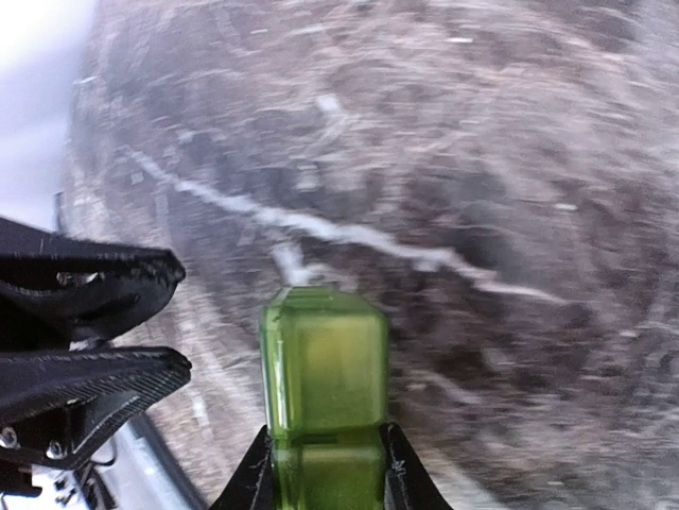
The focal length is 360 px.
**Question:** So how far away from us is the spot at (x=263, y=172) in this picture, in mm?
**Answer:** 131 mm

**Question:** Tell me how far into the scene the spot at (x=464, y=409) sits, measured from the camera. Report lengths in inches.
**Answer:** 3.5 in

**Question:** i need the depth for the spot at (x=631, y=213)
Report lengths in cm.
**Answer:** 6.0 cm

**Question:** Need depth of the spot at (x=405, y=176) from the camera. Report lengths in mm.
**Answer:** 95 mm

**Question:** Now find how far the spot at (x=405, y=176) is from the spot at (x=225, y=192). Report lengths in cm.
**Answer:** 8.4 cm

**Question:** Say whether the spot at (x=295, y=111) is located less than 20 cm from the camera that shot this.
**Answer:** yes

